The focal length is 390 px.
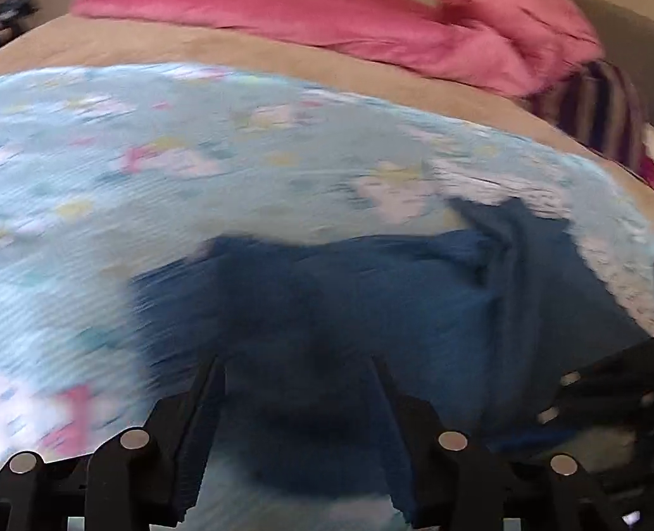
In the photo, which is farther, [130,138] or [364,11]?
[364,11]

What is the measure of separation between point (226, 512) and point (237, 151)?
332 mm

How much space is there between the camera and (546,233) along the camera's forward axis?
0.382 meters

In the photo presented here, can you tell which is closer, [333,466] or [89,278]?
[333,466]

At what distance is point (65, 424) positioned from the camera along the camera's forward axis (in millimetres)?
152

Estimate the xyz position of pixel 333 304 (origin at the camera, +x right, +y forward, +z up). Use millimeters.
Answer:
(4, 235, -23)

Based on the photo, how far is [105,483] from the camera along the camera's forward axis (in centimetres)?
5.5

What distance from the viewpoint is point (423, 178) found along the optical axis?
1.391 ft

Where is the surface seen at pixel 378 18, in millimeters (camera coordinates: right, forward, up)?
(142, 834, 620)

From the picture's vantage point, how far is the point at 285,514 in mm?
158

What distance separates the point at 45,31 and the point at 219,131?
868 mm

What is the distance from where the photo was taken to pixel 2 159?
0.290m

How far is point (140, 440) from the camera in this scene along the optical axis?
6.9cm

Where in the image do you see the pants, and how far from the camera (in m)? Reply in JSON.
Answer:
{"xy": [362, 309], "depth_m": 0.244}

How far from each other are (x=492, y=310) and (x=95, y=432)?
0.273 m

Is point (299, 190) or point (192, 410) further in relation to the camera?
point (299, 190)

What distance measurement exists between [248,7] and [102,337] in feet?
3.146

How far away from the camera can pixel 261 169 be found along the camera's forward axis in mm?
366

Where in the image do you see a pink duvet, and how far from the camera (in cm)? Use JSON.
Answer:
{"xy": [331, 18], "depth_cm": 82.5}
